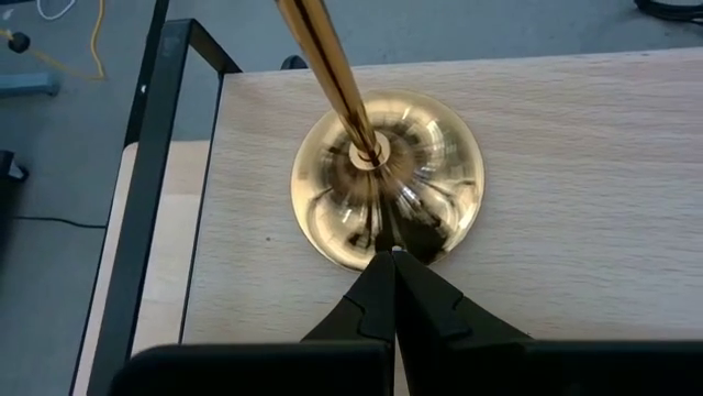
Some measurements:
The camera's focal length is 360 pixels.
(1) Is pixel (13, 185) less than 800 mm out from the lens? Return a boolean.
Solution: False
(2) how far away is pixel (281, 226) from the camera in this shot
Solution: 134 mm
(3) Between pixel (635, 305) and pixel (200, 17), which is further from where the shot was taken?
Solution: Pixel (200, 17)
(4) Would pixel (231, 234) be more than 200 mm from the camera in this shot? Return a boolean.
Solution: False
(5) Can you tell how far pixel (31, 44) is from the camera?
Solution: 1654 mm
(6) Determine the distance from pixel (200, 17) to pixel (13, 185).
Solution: 1060 mm
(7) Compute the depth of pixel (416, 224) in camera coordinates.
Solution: 118 mm
